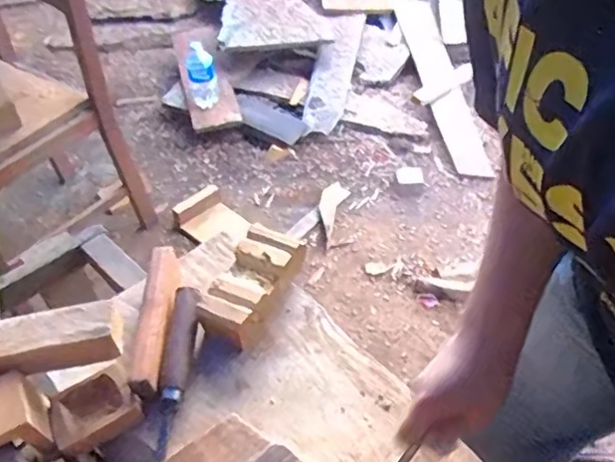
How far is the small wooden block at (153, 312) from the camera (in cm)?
67.0
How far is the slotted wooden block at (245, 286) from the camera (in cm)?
70.6
